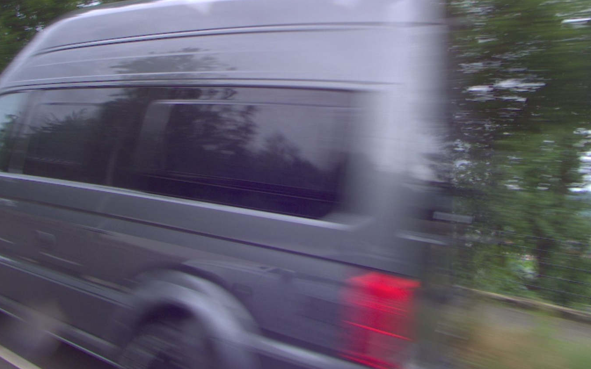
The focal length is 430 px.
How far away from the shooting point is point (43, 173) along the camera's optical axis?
10.9 ft

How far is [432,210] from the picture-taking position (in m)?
2.39

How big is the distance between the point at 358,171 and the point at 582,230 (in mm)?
9905

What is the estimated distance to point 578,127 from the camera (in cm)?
428

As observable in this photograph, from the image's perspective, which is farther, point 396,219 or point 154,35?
point 154,35

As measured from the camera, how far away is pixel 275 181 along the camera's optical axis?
2203 mm

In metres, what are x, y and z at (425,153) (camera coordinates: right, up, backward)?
(0.63, 0.15, -2.11)

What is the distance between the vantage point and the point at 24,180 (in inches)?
135

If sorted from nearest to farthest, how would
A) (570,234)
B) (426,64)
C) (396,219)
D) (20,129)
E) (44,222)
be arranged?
(396,219)
(426,64)
(44,222)
(20,129)
(570,234)

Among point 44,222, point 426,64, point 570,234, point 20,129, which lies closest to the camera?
point 426,64

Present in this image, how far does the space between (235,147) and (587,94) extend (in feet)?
11.4

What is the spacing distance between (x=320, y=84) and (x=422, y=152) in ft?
2.16

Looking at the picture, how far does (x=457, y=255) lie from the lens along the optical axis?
301 cm

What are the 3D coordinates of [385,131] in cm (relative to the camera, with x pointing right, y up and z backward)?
(44, 25, -214)

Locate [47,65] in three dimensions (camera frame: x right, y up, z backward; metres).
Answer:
(-2.12, 0.97, -3.65)

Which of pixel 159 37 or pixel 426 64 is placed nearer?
pixel 426 64

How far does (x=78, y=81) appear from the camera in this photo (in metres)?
3.34

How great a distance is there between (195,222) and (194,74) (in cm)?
93

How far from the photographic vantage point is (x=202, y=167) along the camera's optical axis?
2.52m

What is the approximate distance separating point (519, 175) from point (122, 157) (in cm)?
901

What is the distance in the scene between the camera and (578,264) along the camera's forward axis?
9508 mm

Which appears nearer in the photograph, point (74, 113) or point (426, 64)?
point (426, 64)

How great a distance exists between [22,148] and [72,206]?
3.21ft
